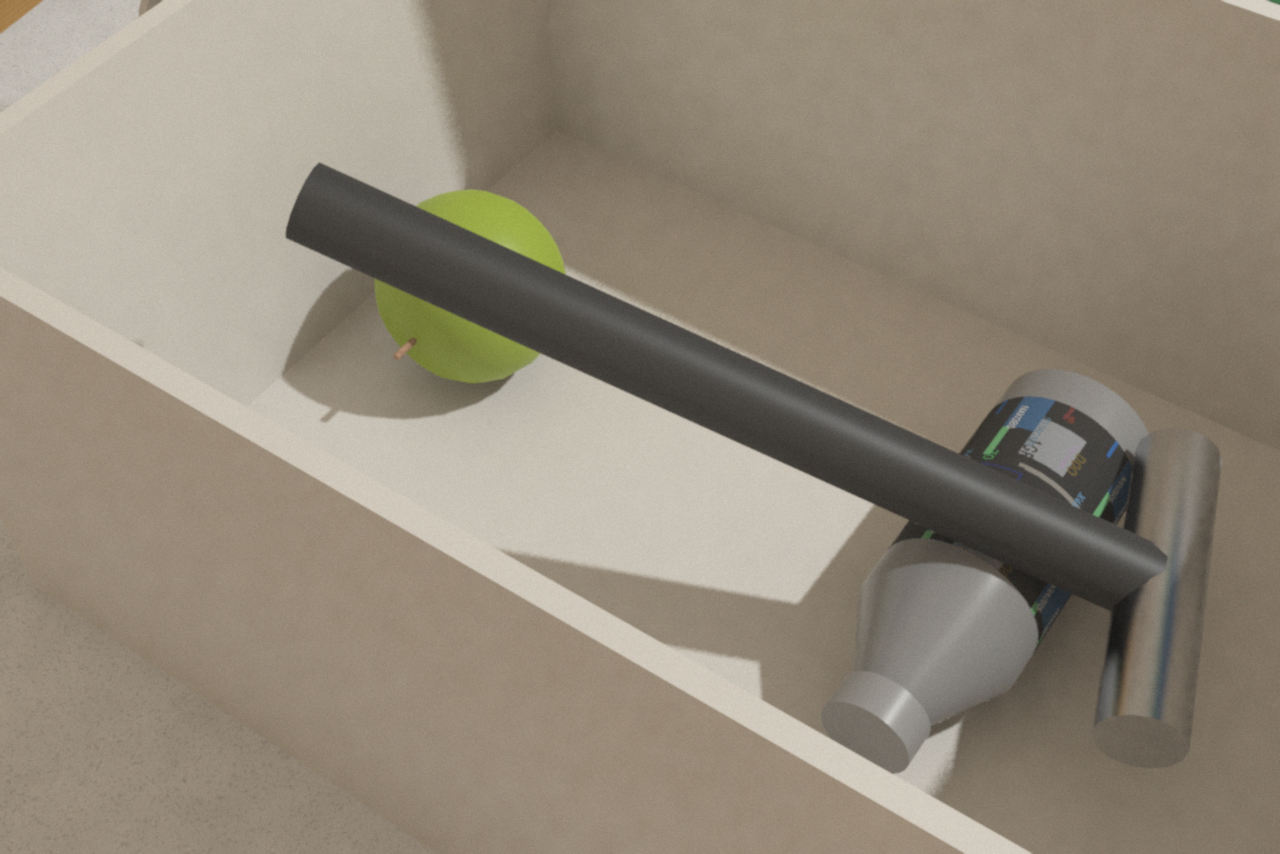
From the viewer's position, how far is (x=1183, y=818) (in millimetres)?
526

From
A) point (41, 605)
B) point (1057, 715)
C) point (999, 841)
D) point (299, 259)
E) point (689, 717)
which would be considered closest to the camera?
point (999, 841)

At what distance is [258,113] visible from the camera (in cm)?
57.5

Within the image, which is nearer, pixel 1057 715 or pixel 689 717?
pixel 689 717

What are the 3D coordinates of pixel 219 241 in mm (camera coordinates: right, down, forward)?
(-143, -63, 587)

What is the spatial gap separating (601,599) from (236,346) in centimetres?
16.2

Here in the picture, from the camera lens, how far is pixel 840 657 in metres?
0.57

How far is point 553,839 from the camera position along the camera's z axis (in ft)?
1.51

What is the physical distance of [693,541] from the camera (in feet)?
1.96

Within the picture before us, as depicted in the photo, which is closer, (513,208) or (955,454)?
(955,454)

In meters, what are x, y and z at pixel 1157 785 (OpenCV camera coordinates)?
(0.160, 0.111, 0.534)

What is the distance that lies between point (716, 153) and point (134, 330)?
0.807ft

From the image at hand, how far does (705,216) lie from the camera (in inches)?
27.84

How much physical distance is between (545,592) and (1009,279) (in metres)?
0.32

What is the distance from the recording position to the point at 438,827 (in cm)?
50.9

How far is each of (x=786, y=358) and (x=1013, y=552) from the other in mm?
164

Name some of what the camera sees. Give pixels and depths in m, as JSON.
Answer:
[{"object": "hammer", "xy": [839, 447], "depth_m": 0.507}]

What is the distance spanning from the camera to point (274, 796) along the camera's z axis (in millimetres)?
539
